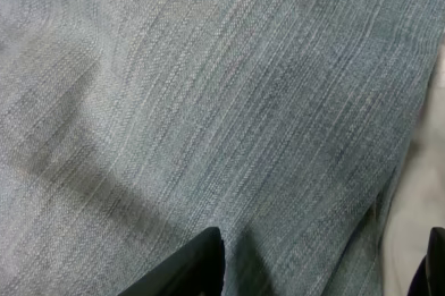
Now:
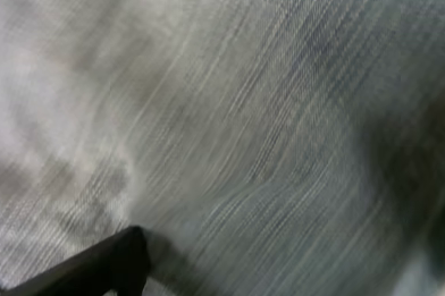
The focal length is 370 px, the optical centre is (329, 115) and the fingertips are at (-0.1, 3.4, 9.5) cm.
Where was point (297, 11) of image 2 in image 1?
[210, 126]
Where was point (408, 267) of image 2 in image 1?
out of view
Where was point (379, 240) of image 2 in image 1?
out of view
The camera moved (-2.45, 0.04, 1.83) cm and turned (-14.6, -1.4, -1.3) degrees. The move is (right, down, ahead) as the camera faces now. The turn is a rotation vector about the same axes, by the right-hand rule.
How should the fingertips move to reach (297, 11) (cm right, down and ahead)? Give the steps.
Same point in image 1: (210, 126)
Lens distortion: small
Corrected for the turn = (210, 126) rotated by (14.6, 1.4, 1.3) degrees = (218, 28)
Disparity in x = 218 - 297 = -79 px
Pixels from centre = 218 - 329 = -111 px
Depth = (focal length * move right - pixels from centre * move ahead) / disparity = (370 * (-2.45) - (-111) * 1.83) / (-79) = (-906.5 - (-203.13)) / (-79) = -703.37 / (-79) = 8.9 cm
Right of the camera = (x - centre x) * depth / focal length = (297 - 329) * 8.9 / 370 = -0.8 cm
Down from the camera = (y - centre y) * depth / focal length = (11 - 115) * 8.9 / 370 = -2.5 cm
From the fingertips = (right, down, depth) - fingertips = (-0.8, -2.5, 8.9) - (-0.1, 3.4, 9.5) = (-0.7, -5.9, -0.6) cm
Between the fingers? no
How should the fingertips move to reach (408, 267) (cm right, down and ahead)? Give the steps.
Same point in image 1: out of view, so can't triangulate
Depth ~ 10.3 cm
Right of the camera = (x - centre x) * depth / focal length = (408 - 329) * 10.3 / 370 = 2.2 cm
Down from the camera = (y - centre y) * depth / focal length = (267 - 115) * 10.3 / 370 = 4.2 cm
From the fingertips = (right, down, depth) - fingertips = (2.2, 4.2, 10.3) - (-0.1, 3.4, 9.5) = (2.3, 0.8, 0.8) cm
Between the fingers? maybe
